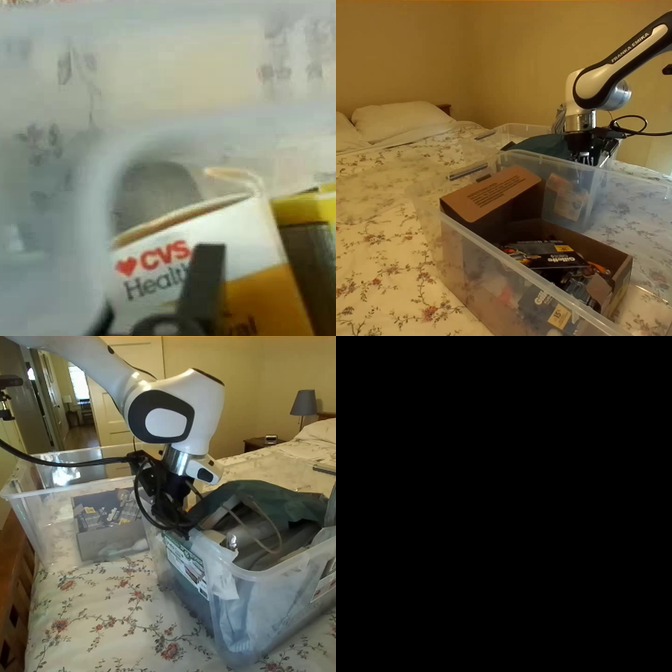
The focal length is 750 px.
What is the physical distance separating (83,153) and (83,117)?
1.4 centimetres

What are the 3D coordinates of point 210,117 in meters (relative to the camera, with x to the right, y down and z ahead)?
(0.017, -0.020, 0.305)

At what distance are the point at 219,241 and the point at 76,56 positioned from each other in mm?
142

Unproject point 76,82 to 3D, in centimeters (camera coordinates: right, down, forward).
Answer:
(-3.6, -3.3, 29.2)

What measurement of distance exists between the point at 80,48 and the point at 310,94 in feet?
0.32

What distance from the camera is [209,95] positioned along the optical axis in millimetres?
304

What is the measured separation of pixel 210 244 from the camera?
165 millimetres

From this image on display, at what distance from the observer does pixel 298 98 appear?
31.3 centimetres

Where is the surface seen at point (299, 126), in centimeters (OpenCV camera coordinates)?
(5.5, -1.7, 31.4)

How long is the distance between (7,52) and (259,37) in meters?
0.10

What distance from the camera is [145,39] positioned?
0.30 m

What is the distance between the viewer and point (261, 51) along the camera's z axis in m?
0.31

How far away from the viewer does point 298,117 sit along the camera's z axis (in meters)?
0.31

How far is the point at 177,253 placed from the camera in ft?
0.56

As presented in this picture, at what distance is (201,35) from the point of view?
30.1cm

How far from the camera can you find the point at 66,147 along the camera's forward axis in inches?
11.55
